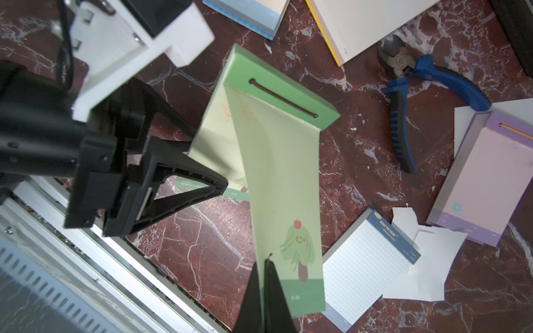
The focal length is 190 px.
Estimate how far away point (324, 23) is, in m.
0.214
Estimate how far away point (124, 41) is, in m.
0.104
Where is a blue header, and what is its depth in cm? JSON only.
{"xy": [382, 226], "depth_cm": 24.3}
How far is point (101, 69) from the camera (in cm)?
10.8
